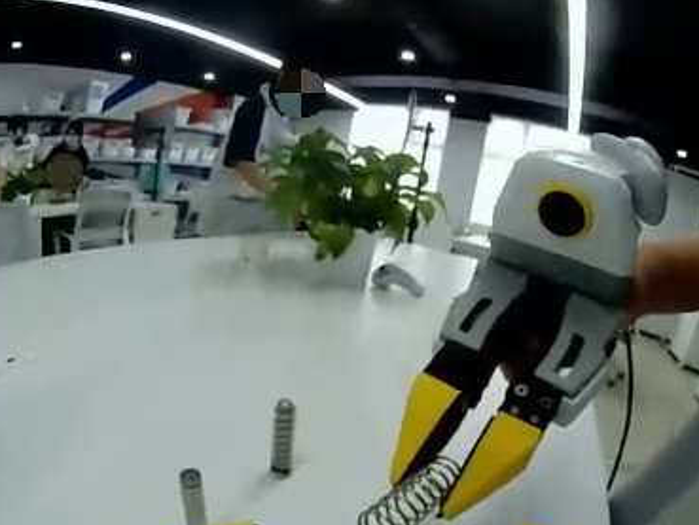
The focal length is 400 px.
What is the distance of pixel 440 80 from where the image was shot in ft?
15.901

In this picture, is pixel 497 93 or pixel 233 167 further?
pixel 497 93

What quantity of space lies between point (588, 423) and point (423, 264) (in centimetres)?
99.2

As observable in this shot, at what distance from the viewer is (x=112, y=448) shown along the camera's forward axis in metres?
0.243

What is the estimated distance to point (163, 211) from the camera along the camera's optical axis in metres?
3.016

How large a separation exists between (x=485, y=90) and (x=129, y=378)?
5.334 meters

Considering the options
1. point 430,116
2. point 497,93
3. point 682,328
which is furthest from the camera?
point 430,116

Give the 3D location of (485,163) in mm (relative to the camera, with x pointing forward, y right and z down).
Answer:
(5266, 1835, -1432)

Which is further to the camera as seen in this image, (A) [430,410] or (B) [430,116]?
(B) [430,116]

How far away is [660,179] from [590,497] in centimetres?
25.3

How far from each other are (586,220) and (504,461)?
0.359ft

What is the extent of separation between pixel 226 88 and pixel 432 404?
5941 millimetres

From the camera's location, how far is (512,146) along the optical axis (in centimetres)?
510.4

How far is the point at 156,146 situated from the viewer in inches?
151.54

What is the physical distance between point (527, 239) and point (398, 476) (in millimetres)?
125

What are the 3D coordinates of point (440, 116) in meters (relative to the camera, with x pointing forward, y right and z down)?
(5.482, 1.242, -2.166)

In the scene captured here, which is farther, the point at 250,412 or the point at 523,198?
the point at 250,412

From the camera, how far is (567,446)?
0.316 m

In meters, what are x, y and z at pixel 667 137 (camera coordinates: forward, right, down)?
(3.749, 3.871, -1.862)

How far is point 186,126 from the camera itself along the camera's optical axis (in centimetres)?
476.9

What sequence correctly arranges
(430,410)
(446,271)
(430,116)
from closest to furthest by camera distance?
(430,410) → (446,271) → (430,116)

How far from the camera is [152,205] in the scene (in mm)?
2910

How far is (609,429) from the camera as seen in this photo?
6.482 feet
